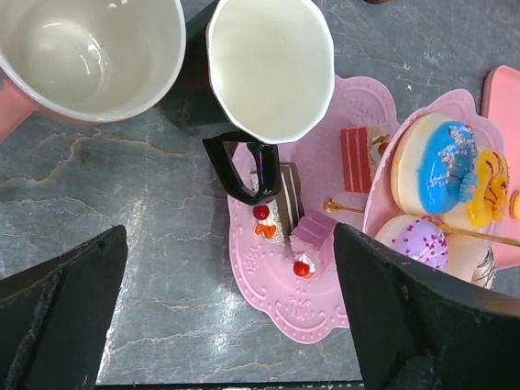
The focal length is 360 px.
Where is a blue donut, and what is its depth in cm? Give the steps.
Pixel: (447, 165)
Endpoints: (444, 213), (450, 121)
Size in pixels = sqrt((450 - 444)^2 + (213 - 121)^2) = 92 px
Physical size: about 6.0 cm
Depth = focal length * physical size / size in pixels = 360 * 6.0 / 92 = 23.5 cm
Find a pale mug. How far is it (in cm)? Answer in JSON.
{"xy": [86, 41], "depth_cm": 23.2}
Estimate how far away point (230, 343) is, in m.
0.323
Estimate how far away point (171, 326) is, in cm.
29.1
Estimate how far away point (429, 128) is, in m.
0.222
